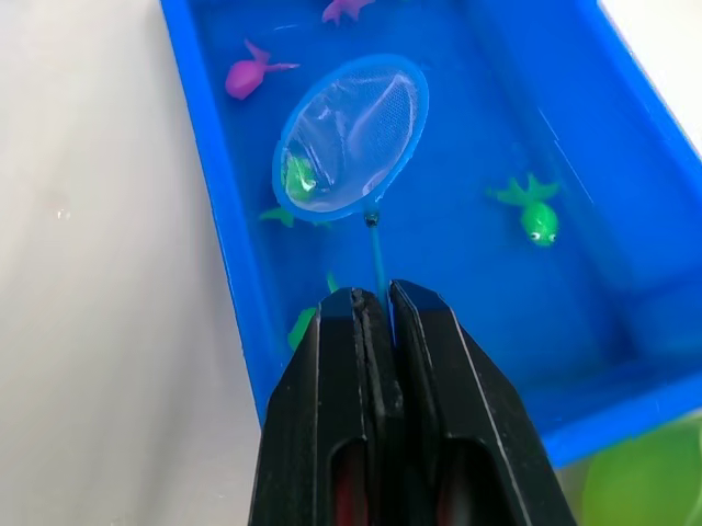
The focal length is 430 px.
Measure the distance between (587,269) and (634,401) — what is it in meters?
0.092

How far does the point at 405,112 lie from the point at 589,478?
167mm

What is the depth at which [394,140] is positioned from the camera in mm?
169

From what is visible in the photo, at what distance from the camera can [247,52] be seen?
0.231 metres

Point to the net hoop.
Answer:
(352, 136)

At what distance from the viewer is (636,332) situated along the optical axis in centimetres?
20.5

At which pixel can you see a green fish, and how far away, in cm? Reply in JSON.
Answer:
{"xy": [296, 176], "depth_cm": 17.5}

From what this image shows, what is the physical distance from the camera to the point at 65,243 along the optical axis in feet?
0.674

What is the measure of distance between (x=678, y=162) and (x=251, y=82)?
0.646 feet

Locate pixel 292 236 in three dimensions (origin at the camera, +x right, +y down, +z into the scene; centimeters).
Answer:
(-2.8, -1.1, 20.3)

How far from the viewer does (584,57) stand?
0.203m

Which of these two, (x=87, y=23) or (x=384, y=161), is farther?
(x=87, y=23)

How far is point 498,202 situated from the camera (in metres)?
0.227

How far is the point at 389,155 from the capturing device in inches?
6.63

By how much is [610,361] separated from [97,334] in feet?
0.793

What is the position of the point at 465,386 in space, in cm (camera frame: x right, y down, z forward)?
(1.6, 1.8, 6.1)

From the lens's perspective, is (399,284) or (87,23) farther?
(87,23)

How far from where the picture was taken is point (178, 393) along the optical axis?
0.631 feet

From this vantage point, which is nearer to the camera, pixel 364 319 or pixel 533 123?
pixel 364 319
